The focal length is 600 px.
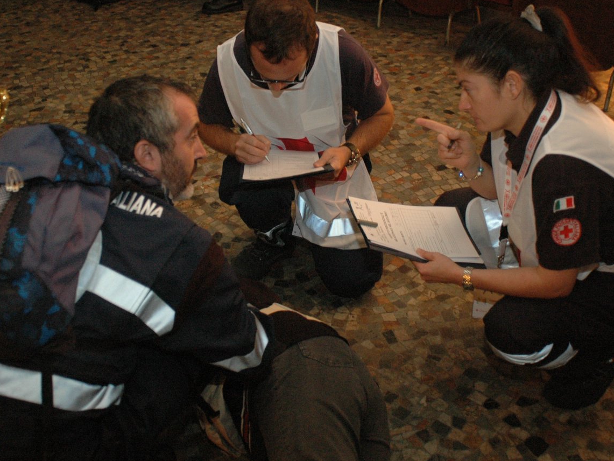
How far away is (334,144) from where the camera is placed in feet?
8.03

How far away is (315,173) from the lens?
2070mm

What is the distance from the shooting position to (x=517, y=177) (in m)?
1.76

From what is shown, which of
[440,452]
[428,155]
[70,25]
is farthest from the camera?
[70,25]

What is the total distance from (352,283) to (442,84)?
2081 mm

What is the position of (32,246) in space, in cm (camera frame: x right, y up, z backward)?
(-52, -3, -113)

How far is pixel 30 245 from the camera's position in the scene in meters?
1.12

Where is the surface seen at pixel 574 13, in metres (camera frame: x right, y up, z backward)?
(1.64, 1.33, -3.66)

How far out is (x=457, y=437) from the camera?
1.87m

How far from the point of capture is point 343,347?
169 cm

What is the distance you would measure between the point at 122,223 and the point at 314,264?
134 centimetres

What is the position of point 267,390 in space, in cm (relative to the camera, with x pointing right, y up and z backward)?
(-10, -42, -157)

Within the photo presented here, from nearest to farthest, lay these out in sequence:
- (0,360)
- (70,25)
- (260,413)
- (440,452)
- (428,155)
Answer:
(0,360), (260,413), (440,452), (428,155), (70,25)

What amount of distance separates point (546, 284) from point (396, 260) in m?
0.95

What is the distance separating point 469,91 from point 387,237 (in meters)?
0.49

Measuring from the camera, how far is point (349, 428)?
4.98ft

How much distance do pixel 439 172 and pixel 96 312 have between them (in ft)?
7.17

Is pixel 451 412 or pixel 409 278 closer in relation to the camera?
pixel 451 412

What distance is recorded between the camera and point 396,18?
501cm

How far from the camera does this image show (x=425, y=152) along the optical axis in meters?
3.22

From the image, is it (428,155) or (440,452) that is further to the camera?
(428,155)

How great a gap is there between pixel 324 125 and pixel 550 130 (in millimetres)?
991

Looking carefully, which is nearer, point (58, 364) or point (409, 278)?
point (58, 364)
